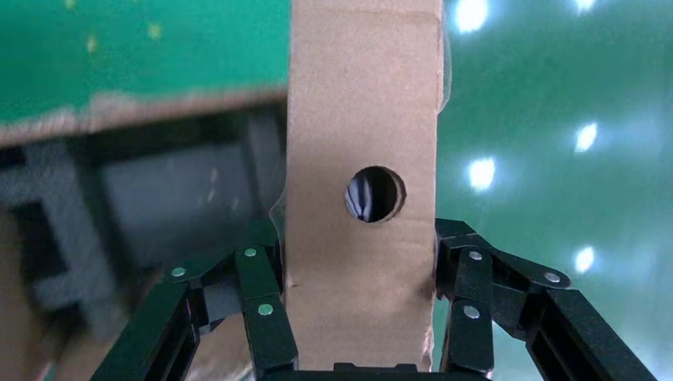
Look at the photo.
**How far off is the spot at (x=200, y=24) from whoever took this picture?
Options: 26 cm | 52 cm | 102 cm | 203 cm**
52 cm

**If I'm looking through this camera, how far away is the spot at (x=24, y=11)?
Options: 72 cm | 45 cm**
45 cm

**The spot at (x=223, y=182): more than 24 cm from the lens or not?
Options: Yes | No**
Yes

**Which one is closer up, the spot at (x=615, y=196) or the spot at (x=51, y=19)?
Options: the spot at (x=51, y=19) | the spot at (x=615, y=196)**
the spot at (x=51, y=19)

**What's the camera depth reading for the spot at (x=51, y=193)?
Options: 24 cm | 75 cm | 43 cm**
43 cm

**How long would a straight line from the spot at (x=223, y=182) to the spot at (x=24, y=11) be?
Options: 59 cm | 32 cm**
32 cm

